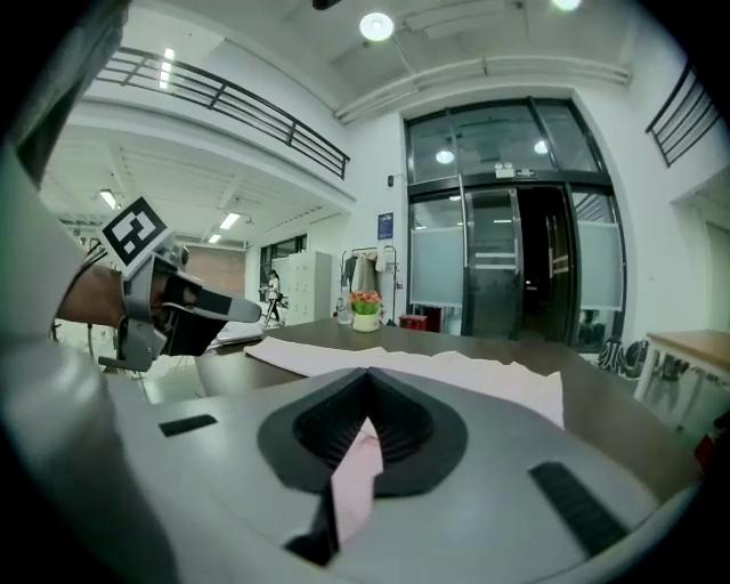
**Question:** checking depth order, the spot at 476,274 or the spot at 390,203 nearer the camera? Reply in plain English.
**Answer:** That's the spot at 476,274.

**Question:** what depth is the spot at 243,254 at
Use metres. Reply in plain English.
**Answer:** I'd say 6.14 meters.

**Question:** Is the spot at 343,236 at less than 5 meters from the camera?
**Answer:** yes

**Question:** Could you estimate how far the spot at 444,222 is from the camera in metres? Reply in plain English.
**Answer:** 2.59 meters or so.

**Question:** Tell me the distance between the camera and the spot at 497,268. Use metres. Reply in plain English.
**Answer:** Approximately 2.11 meters.

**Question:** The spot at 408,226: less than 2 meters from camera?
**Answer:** no

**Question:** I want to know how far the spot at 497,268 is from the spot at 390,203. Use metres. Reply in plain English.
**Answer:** I'd say 1.97 meters.

